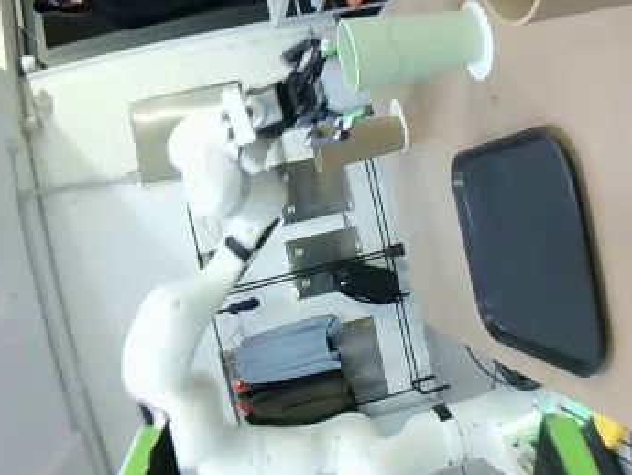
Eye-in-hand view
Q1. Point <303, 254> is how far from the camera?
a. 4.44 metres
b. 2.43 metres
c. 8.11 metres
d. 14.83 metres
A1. a

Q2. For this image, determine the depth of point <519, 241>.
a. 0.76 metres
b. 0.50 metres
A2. a

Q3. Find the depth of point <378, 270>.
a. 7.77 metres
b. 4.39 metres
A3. b

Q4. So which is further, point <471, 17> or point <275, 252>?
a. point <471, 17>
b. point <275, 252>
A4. b

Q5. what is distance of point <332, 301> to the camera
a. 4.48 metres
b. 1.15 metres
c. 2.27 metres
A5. a

